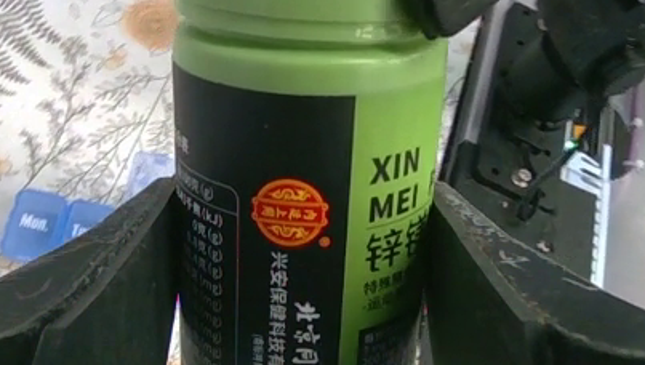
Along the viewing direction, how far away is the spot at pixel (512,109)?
55.2 cm
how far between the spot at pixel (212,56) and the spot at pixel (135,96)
36.7 cm
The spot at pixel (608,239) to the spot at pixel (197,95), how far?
49.6 cm
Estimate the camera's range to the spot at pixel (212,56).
11.2 cm
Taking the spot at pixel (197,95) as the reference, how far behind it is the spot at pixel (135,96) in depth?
34.5 cm
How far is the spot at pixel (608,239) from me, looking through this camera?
54.4 cm
